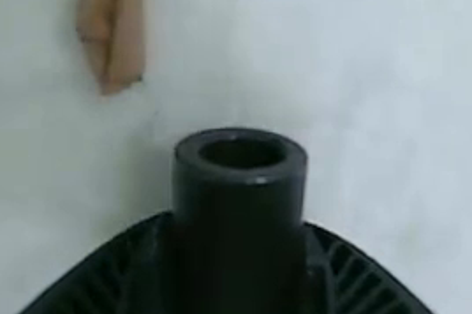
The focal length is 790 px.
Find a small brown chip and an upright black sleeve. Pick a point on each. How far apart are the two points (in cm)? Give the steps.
Small brown chip: pixel (113, 9), depth ≈ 10.7 cm
Upright black sleeve: pixel (238, 247), depth ≈ 10.9 cm
Difference in the image plane ≈ 3.6 cm
Depth difference = 10.9 - 10.7 = 0.2 cm
Straight-line distance = √(difference in the image plane² + depth difference²) = √(3.6² + 0.2²) = 3.6 cm
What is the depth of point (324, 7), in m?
0.115
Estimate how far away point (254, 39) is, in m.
0.116
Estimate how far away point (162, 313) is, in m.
0.117
